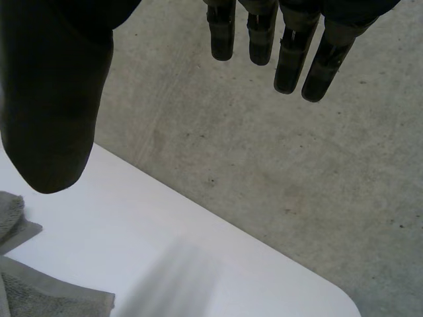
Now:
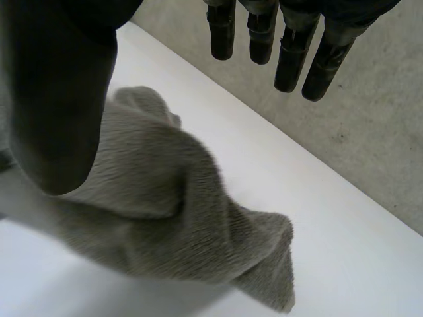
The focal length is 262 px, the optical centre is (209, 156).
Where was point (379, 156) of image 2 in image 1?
[244, 194]
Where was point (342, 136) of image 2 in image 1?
[212, 180]
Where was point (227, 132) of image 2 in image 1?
[97, 195]
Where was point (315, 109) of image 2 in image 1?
[186, 158]
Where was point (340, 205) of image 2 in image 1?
[215, 248]
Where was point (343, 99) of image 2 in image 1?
[207, 147]
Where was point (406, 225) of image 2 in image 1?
[276, 250]
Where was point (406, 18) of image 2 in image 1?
[240, 80]
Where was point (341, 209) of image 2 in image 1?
[216, 252]
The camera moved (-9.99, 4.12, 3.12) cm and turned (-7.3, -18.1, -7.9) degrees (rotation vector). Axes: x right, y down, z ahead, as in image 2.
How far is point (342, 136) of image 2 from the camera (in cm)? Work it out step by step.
Match in image 1: (212, 180)
Lens distortion: small
Without the rotation = (212, 180) rotated by (7.3, 18.1, 7.9) degrees = (296, 153)
Parallax in x = 296 - 342 = -46 px
Pixels from centre = 296 - 209 = 87 px
Depth = (focal length · move right - pixels from centre · move ahead) / parallax = (262 · (-9.99) - 87 · 3.12) / (-46) = (-2617.38 - 271.44) / (-46) = -2888.82 / (-46) = 62.8 cm
